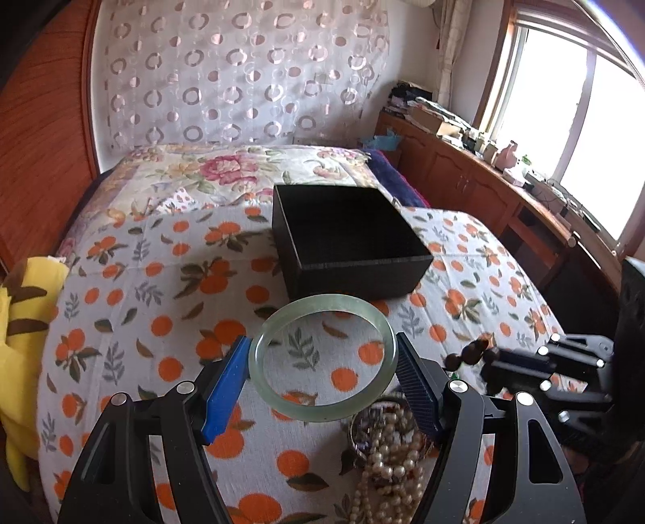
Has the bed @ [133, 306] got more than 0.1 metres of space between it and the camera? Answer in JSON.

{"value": true}

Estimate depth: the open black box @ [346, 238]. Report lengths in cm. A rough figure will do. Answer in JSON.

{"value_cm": 29}

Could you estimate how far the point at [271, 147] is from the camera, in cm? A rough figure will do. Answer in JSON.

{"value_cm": 118}

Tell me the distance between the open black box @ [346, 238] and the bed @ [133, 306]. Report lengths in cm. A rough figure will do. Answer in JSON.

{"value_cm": 24}

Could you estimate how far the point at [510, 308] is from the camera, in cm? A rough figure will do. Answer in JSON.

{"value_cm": 27}

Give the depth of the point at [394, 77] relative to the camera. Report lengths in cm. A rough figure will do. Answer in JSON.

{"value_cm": 162}

